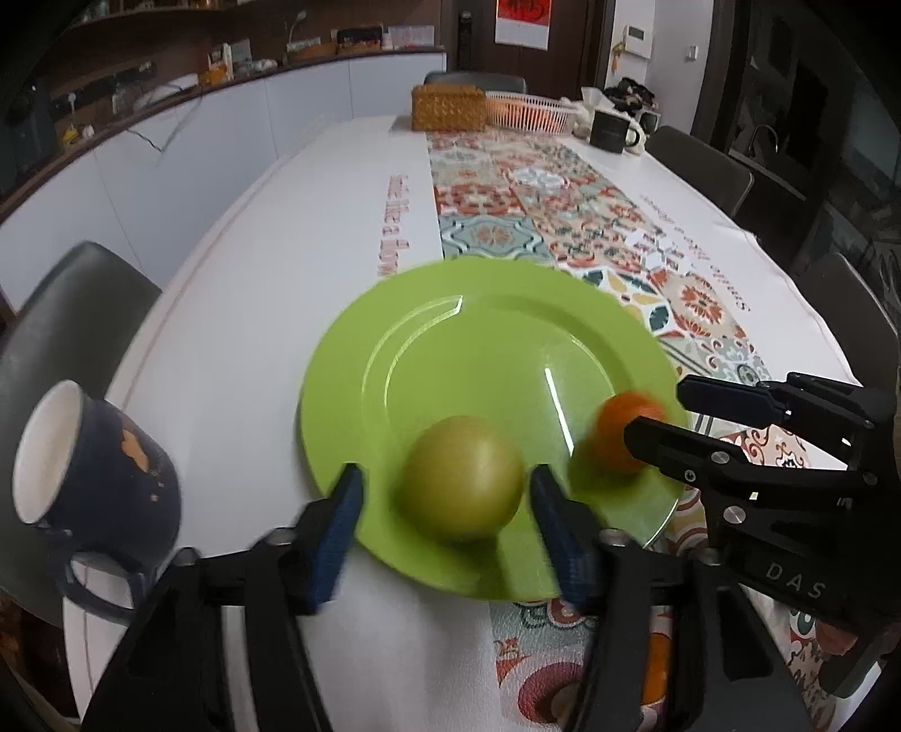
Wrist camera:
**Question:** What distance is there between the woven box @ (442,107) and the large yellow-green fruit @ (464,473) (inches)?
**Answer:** Around 29.2 in

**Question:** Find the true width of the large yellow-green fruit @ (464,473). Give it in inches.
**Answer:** Around 1.8 in

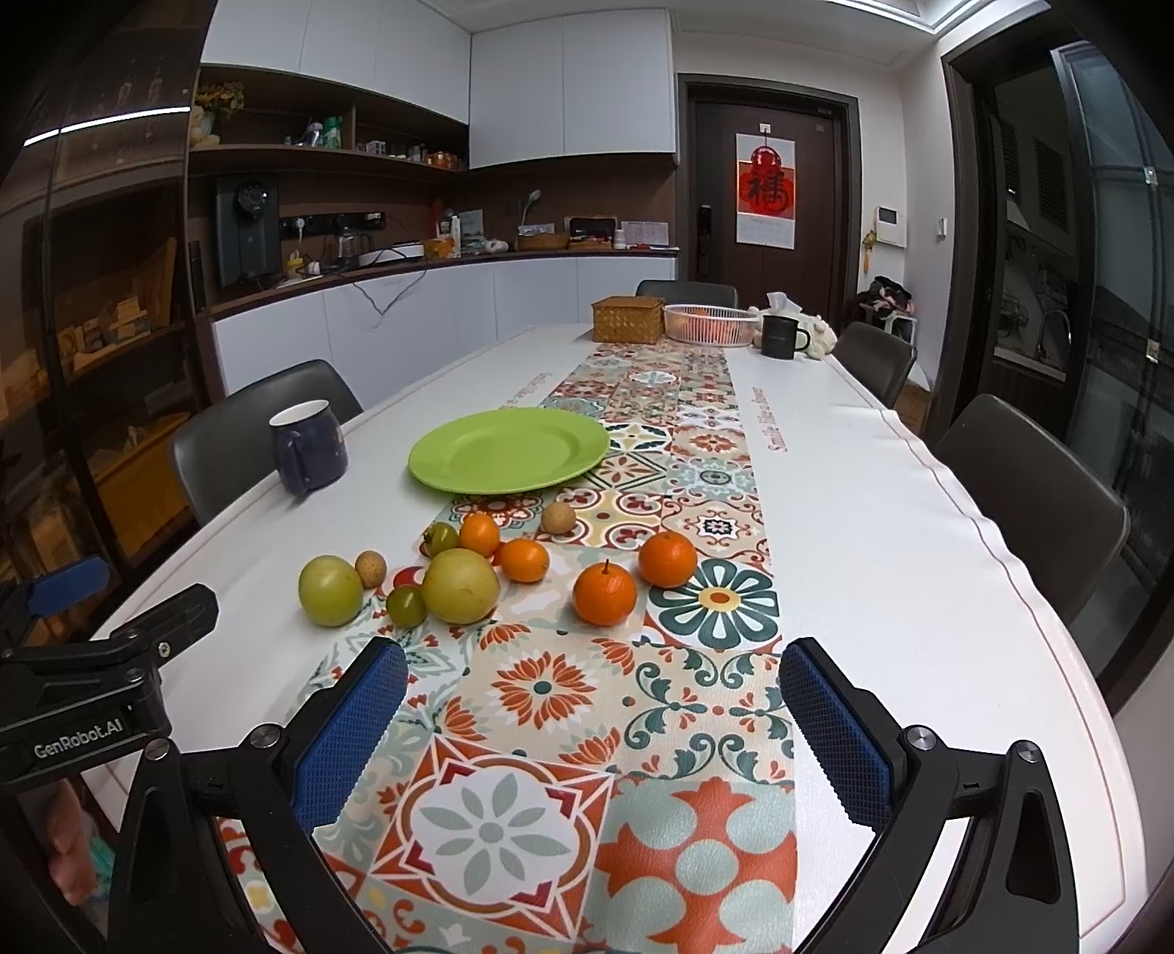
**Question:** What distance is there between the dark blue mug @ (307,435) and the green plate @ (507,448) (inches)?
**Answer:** Around 9.1 in

